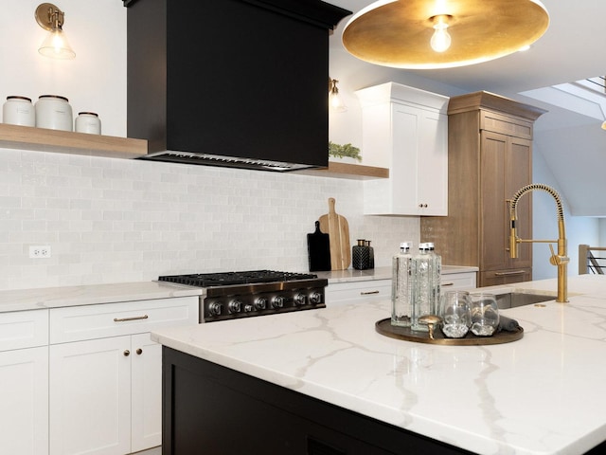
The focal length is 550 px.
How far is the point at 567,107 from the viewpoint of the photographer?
765cm

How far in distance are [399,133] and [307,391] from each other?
4064 mm

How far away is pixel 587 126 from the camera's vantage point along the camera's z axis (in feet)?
27.0

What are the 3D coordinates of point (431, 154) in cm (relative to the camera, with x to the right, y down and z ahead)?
(123, -70, 533)

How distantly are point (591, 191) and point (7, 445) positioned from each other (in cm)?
946

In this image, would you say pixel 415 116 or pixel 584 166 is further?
pixel 584 166

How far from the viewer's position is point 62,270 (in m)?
3.36

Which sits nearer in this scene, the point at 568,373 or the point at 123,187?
the point at 568,373

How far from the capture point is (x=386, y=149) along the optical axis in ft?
16.4

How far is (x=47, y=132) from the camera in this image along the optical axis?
2.97 meters

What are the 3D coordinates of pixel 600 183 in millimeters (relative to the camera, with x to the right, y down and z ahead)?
(4913, -726, 9156)

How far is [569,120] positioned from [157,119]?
6.86 m

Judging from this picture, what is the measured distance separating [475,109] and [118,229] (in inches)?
137

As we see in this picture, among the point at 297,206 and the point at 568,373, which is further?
the point at 297,206

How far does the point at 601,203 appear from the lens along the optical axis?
9.46 meters

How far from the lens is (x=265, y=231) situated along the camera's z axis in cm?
443

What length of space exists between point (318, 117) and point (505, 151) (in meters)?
2.44

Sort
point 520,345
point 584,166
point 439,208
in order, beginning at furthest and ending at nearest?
point 584,166 → point 439,208 → point 520,345

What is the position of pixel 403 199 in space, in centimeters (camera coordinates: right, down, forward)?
(92, -26, 507)

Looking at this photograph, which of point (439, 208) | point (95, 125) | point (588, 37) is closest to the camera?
point (95, 125)

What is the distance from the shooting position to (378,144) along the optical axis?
16.6 ft

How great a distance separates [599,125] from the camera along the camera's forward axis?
8.22 metres

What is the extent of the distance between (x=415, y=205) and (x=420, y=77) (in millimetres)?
1470
